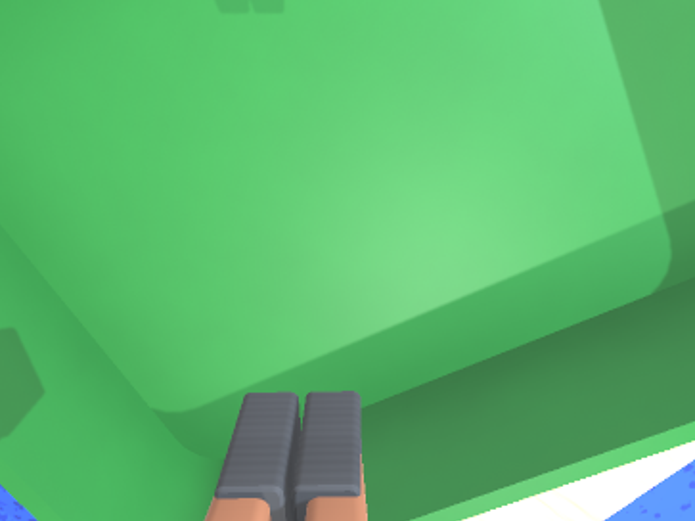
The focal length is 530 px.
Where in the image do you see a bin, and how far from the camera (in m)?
[358,169], 0.195 m

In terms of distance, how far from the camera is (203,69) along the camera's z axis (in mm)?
182

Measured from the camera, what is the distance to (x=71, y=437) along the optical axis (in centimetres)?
20.3

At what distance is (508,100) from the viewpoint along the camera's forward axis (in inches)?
7.18

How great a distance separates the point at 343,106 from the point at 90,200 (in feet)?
0.335

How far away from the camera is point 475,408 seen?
0.210 metres

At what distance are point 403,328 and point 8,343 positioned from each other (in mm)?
145

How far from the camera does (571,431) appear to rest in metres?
0.180

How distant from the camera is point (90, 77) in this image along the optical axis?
7.25 inches

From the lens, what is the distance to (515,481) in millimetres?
175

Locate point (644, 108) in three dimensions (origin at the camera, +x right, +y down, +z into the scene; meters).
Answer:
(0.105, -0.054, 0.182)

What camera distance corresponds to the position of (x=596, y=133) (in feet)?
0.611

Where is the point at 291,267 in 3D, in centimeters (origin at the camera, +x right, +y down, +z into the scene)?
(-2.2, 0.2, 21.4)

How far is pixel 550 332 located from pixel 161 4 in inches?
7.58
